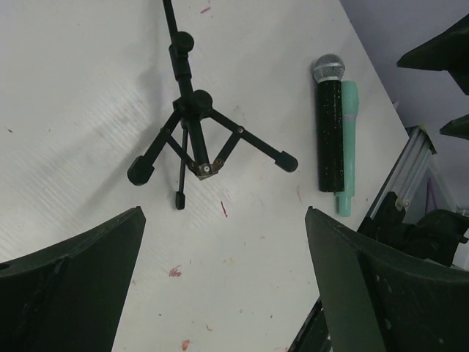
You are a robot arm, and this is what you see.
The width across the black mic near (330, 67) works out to 0.04m.
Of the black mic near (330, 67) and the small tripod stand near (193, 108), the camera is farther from the black mic.
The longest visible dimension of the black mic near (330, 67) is 0.23m.
